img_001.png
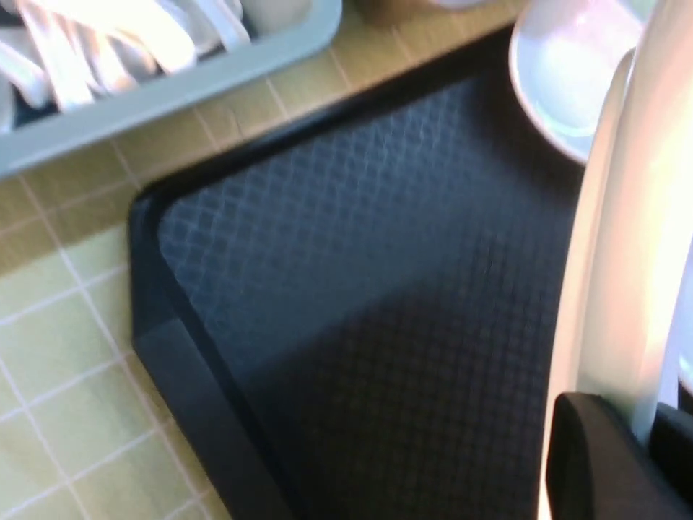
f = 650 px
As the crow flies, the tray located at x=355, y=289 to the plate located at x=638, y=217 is 275 millimetres.
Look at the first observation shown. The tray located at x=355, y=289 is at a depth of 376 millimetres.
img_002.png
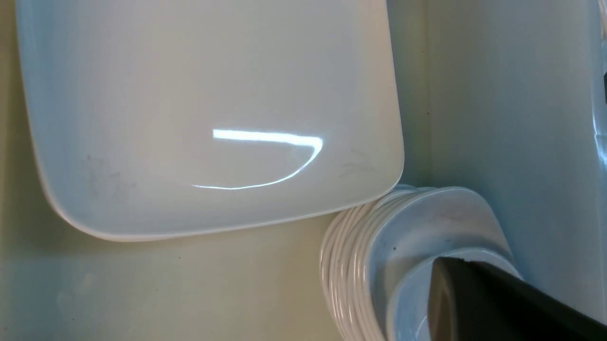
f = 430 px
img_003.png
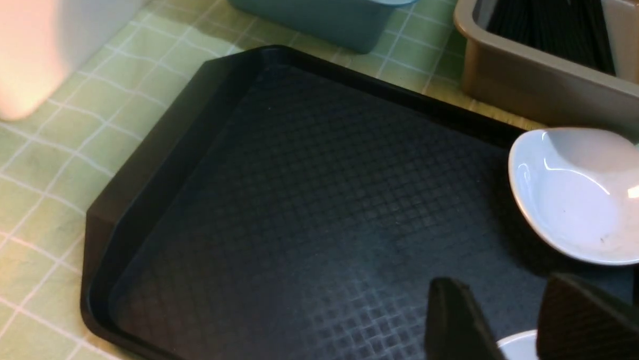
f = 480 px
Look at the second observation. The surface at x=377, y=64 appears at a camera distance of 315 millimetres.
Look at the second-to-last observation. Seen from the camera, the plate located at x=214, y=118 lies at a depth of 270 millimetres.
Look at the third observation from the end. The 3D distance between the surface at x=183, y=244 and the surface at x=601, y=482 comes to 290 millimetres.
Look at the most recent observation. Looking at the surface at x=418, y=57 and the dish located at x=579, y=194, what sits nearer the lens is the dish located at x=579, y=194.
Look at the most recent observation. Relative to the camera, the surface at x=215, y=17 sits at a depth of 513 millimetres.
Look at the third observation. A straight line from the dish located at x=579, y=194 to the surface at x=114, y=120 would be 411 millimetres long.
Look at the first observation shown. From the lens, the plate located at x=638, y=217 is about 105 millimetres away.
